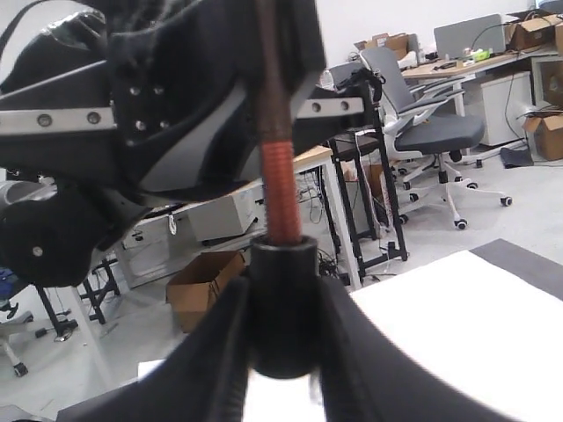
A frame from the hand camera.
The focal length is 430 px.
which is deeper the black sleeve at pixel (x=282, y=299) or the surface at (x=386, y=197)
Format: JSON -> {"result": "surface at (x=386, y=197)"}
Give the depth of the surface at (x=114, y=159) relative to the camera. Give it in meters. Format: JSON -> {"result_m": 0.164}
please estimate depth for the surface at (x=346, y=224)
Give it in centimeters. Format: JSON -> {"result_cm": 202.2}
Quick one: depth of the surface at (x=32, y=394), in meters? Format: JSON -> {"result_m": 1.967}
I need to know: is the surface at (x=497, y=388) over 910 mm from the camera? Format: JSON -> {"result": false}
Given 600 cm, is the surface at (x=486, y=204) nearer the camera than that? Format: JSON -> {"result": true}
